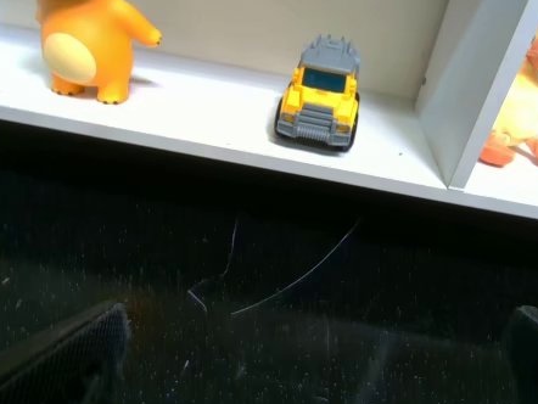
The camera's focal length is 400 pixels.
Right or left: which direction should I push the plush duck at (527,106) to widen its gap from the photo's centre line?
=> right
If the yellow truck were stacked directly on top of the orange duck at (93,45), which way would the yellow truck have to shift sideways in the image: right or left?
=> left
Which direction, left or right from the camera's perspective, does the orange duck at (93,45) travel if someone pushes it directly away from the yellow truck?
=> left
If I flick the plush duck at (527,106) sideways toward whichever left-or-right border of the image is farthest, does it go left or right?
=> left
